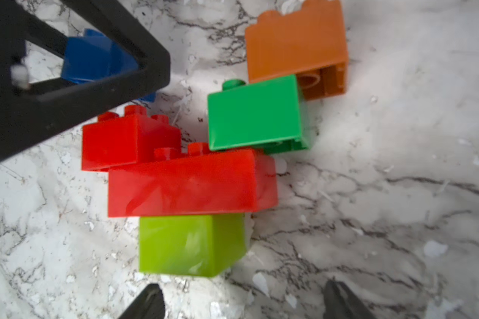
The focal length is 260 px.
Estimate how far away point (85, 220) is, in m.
0.15
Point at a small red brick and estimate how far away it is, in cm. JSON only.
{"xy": [124, 141], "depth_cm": 9.9}
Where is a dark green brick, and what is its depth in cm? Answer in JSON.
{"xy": [254, 117], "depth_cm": 8.4}
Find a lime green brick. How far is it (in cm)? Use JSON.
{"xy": [191, 244], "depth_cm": 8.9}
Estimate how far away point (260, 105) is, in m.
0.08
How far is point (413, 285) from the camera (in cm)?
9.0
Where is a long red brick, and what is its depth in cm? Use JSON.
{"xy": [191, 183], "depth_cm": 9.0}
